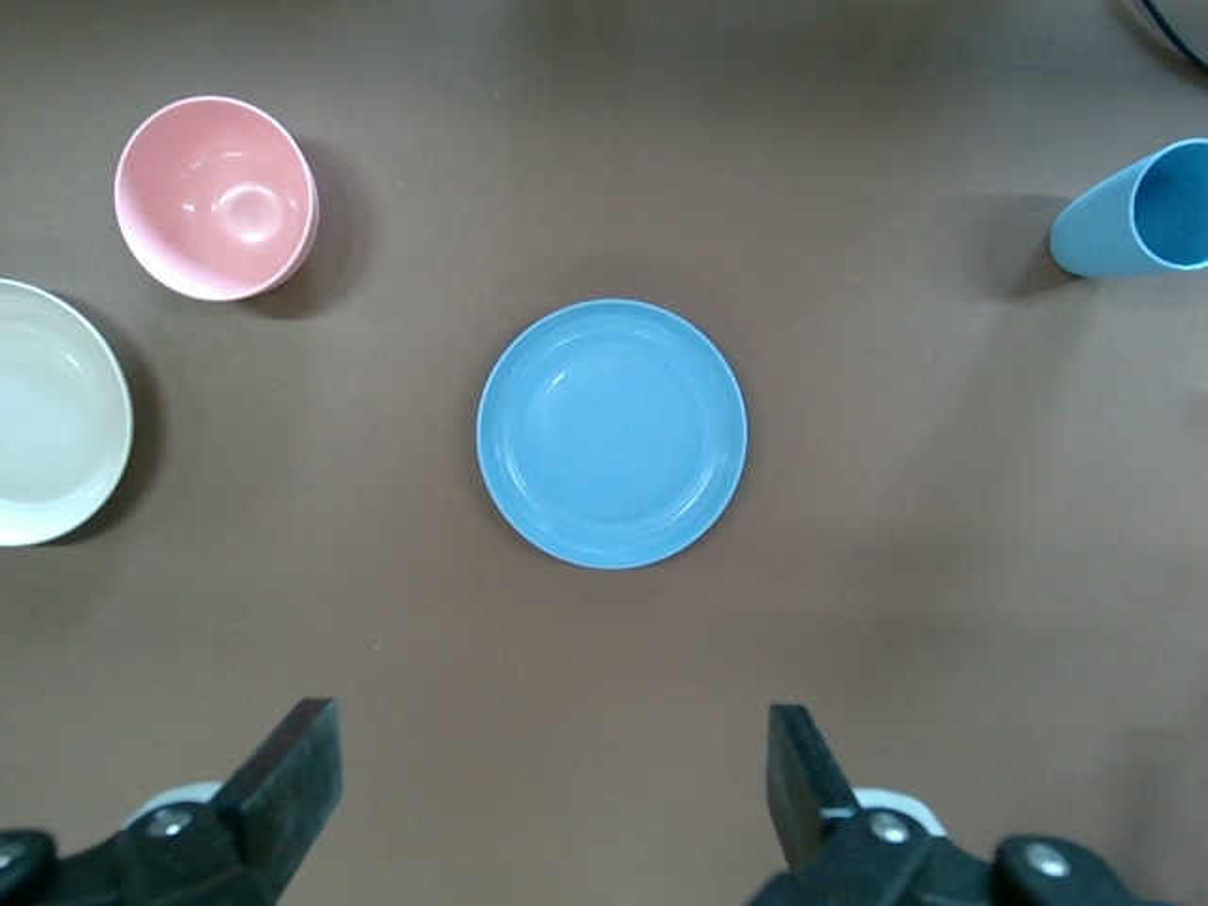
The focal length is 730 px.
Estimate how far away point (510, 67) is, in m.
0.54
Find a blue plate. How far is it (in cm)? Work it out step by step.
Position in the image: (610, 414)
Endpoints: (478, 433), (746, 433)
Size in the image = 746 − 478 = 268 px
Physical size ≈ 20.0 cm
Depth = focal length × physical size ÷ size in the image = 730 × 20.0 ÷ 268 = 54.5 cm
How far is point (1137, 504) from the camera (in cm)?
56.6
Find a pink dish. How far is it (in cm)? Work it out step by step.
Position in the image: (216, 199)
Endpoints: (217, 97), (217, 301)
Size in the image = 301 − 97 = 204 px
Physical size ≈ 13.6 cm
Depth = focal length × physical size ÷ size in the image = 730 × 13.6 ÷ 204 = 48.7 cm
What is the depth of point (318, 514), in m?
0.57
